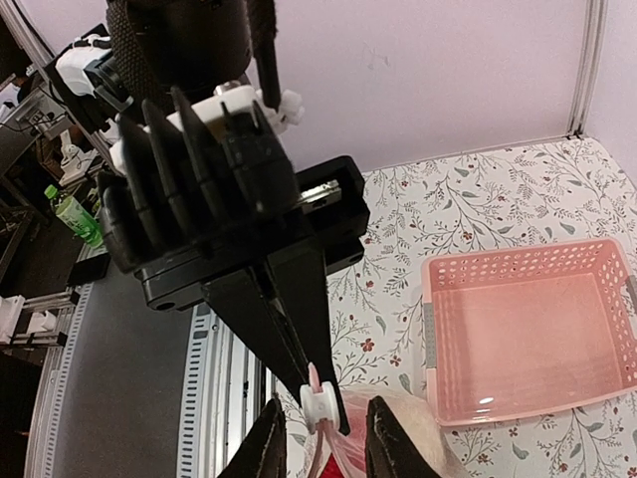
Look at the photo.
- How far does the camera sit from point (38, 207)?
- 2.40m
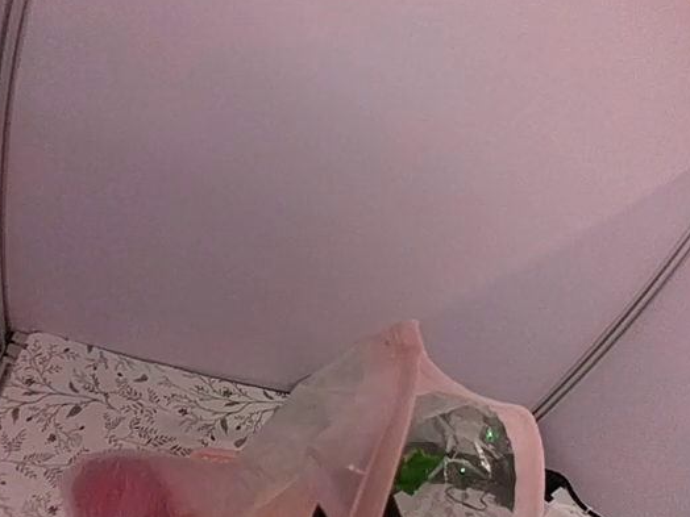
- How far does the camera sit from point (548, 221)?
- 0.68m
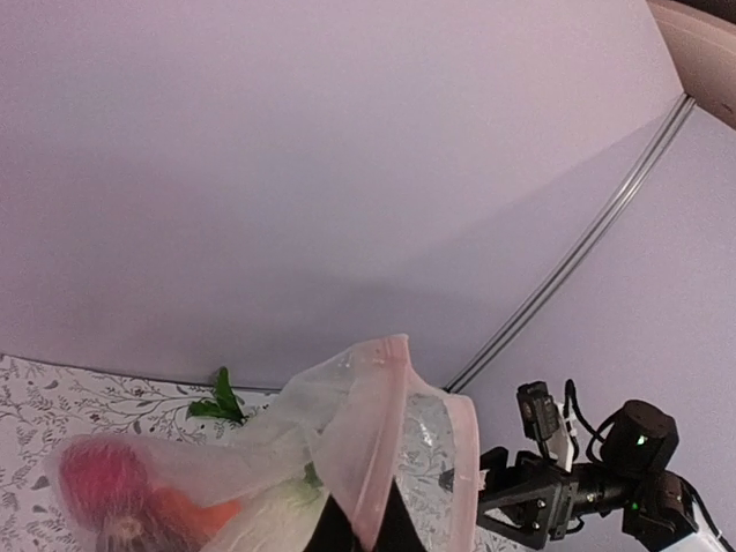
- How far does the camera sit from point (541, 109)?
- 0.51m
